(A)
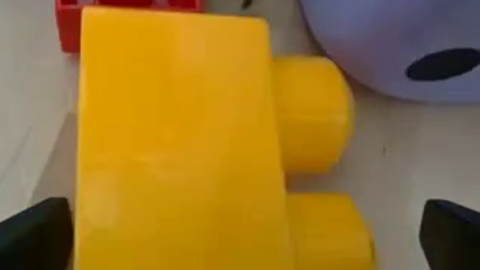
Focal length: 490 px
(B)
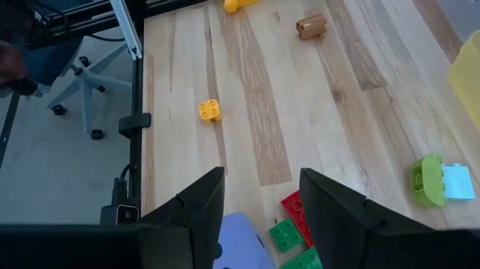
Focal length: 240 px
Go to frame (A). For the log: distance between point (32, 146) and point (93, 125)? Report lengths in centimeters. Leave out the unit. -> 3.5
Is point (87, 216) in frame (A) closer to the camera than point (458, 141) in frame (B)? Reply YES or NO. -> YES
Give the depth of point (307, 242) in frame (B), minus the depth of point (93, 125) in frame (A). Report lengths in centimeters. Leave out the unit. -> 20.7
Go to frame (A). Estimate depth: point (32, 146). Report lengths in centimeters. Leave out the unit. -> 11.0
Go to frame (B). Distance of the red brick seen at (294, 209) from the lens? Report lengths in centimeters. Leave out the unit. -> 30.6
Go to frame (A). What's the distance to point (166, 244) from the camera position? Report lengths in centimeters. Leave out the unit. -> 8.0
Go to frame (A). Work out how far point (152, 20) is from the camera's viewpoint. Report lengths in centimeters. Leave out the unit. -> 9.3
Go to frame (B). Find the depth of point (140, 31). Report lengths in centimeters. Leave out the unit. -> 51.4
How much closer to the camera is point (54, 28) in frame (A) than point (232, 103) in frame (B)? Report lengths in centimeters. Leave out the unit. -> 28.5
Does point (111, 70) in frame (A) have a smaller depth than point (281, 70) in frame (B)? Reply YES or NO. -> YES
